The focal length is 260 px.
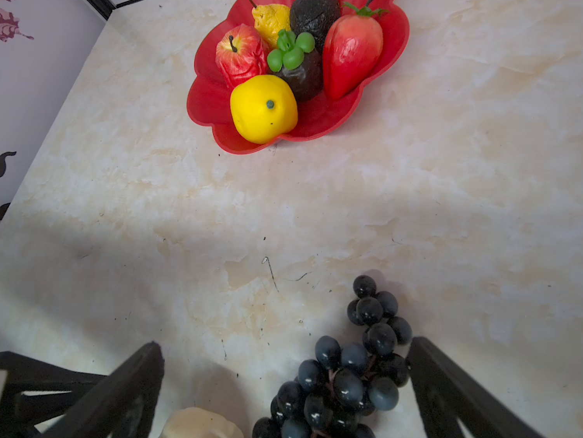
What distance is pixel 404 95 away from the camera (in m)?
0.265

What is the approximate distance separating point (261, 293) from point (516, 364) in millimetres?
197

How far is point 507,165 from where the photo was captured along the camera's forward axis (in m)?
0.216

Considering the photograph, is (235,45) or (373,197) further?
(235,45)

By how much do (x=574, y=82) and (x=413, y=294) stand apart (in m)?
0.210

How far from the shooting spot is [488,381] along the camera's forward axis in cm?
18.4

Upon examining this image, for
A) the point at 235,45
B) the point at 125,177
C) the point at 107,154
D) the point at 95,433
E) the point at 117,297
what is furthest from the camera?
the point at 107,154

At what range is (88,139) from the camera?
1.513ft

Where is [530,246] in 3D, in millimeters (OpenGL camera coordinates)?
(174, -18, -196)

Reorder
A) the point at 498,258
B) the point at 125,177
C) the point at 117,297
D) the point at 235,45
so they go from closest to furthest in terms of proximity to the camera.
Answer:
the point at 498,258
the point at 235,45
the point at 117,297
the point at 125,177

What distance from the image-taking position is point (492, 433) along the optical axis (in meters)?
0.067

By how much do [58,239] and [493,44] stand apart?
24.07 inches

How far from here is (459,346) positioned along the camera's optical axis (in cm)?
19.4

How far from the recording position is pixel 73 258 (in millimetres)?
377

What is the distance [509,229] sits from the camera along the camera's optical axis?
8.01 inches

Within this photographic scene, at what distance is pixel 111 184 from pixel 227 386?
330mm

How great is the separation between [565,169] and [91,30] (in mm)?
906

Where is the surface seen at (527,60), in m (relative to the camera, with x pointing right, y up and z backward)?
(0.211, 0.133, -0.233)

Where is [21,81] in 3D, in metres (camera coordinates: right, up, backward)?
(-0.570, 0.269, -0.523)

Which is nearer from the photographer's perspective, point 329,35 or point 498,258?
point 498,258

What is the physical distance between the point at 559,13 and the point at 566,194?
0.167 m

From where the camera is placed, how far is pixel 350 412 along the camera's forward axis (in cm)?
17.2

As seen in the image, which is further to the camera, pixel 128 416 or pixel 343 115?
pixel 343 115
